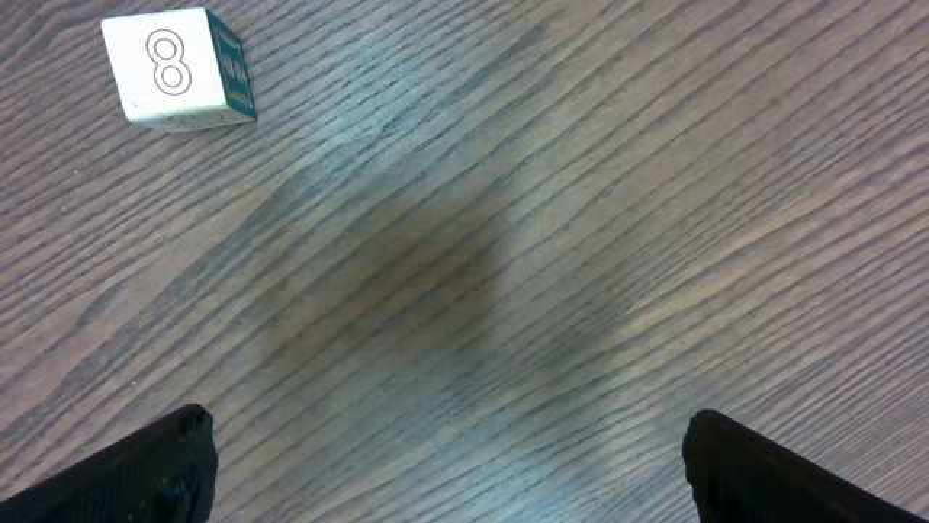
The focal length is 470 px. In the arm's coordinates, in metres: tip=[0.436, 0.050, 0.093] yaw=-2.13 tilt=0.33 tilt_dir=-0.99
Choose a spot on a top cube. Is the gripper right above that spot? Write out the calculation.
Top cube: at (176, 53)
Going straight down, the gripper lands at: (427, 313)
Gap right in the picture ~ -0.076 m
Gap up in the picture ~ 0.090 m
Picture right, in the arm's axes = (cos(yaw), sin(yaw)) = (cos(-2.13), sin(-2.13)) = (-0.531, -0.848)
Picture up, in the arm's axes = (-sin(yaw), cos(yaw)) = (0.848, -0.531)
Move = gap right * picture right + gap up * picture up = -0.076 * (-0.531, -0.848) + 0.090 * (0.848, -0.531) = (0.117, 0.017) m
Target = tip + move = (0.436, 0.050) + (0.117, 0.017) = (0.553, 0.067) m
Distance to move = sqrt(0.117**2 + 0.017**2) = 0.118 m
Lined up (within 0.02 m)? 0.118 >= 0.02, so no
